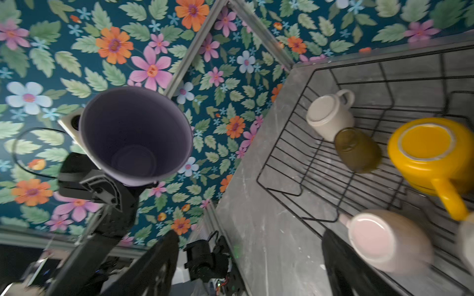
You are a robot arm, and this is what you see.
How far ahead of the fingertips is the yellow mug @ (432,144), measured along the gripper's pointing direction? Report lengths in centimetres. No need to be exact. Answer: About 12 centimetres
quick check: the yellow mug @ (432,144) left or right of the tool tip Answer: Right
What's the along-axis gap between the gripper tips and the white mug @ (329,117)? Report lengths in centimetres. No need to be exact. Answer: About 29 centimetres
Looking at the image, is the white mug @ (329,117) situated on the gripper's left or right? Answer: Right
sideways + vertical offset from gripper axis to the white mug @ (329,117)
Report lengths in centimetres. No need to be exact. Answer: Right 18 centimetres, then down 3 centimetres
